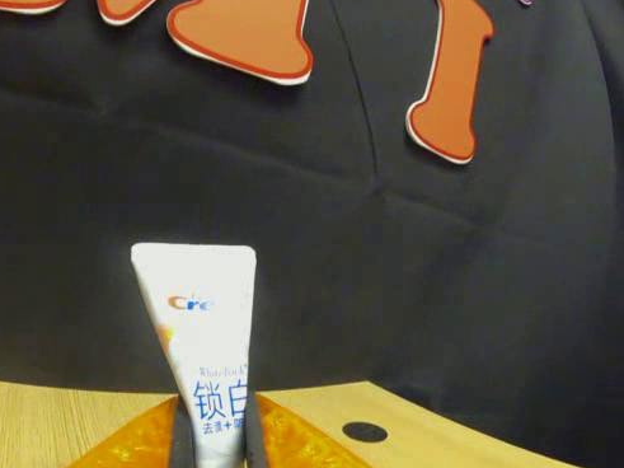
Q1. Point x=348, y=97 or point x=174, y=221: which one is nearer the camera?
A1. point x=174, y=221

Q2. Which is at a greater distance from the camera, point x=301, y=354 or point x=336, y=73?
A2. point x=301, y=354

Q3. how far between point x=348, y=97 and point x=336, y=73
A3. 3.7 centimeters

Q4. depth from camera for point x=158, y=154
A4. 35.9 centimeters

